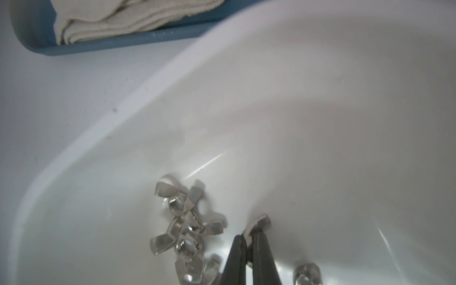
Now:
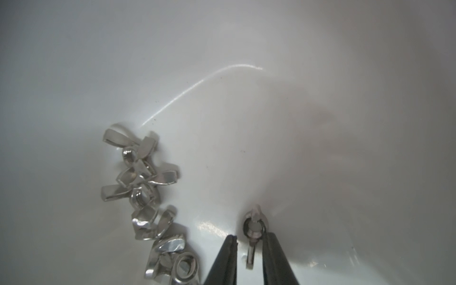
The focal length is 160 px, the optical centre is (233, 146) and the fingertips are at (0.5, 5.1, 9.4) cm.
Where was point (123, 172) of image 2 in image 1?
[172, 224]
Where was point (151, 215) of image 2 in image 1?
[200, 268]
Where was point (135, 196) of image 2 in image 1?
[180, 245]
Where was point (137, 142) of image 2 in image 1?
[183, 191]
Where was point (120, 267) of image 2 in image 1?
out of view
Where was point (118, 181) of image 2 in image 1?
[167, 233]
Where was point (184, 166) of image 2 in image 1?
[230, 215]
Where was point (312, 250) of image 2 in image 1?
out of view
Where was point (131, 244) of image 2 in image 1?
out of view
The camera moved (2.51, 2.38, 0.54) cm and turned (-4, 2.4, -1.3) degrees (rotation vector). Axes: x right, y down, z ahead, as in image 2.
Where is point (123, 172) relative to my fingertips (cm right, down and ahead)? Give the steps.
In image 1: (172, 224)
Lens distortion: small
Corrected for the turn = (172, 224) rotated by (4, -2.4, 1.3) degrees = (165, 210)
Disparity in x = 165 - 123 = 42 px
Pixels from centre = 165 - 233 = -68 px
Depth = (focal length * move right - pixels from centre * move ahead) / disparity = (160 * 2.51 - (-68) * 0.54) / 42 = (401.6 - (-36.72)) / 42 = 438.32 / 42 = 10.4 cm
Right of the camera = (x - centre x) * depth / focal length = (123 - 233) * 10.4 / 160 = -7.2 cm
Down from the camera = (y - centre y) * depth / focal length = (172 - 146) * 10.4 / 160 = 1.7 cm
From the fingertips = (right, down, depth) - fingertips = (-7.2, 1.7, 10.4) - (0.5, 5.1, 9.4) = (-7.7, -3.4, 1.0) cm
Would the fingertips close on that exact spot? no
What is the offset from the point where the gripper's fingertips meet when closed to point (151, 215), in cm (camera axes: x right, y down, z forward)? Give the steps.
In image 1: (200, 268)
Lens distortion: small
Corrected for the turn = (200, 268) rotated by (4, -2.4, 1.3) degrees = (192, 251)
Disparity in x = 192 - 151 = 41 px
Pixels from centre = 192 - 233 = -41 px
Depth = (focal length * move right - pixels from centre * move ahead) / disparity = (160 * 2.51 - (-41) * 0.54) / 41 = (401.6 - (-22.14)) / 41 = 423.74 / 41 = 10.3 cm
Right of the camera ~ -5.3 cm
Down from the camera ~ 4.2 cm
From the fingertips = (right, down, depth) - fingertips = (-5.3, 4.2, 10.3) - (0.5, 5.1, 9.4) = (-5.8, -0.9, 0.9) cm
Would the fingertips close on that exact spot? no
